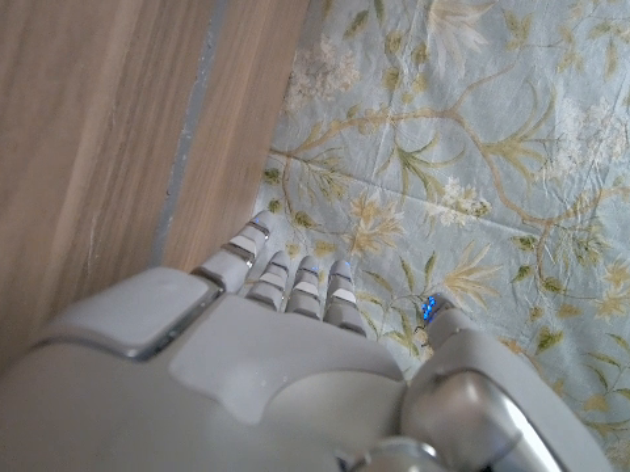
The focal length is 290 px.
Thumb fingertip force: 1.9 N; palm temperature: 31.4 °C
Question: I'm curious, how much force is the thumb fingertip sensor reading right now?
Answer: 1.9 N

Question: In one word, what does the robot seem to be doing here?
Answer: Reaching

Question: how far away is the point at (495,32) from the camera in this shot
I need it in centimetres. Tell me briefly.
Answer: Approximately 42.7 centimeters.

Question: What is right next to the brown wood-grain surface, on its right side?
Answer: Light blue patterned fabric is next to it.

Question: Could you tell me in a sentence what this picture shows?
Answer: A pale grey robot hand is held out in front of light blue fabric with a flower and leaf pattern, with a brown wood-grain surface on the left.

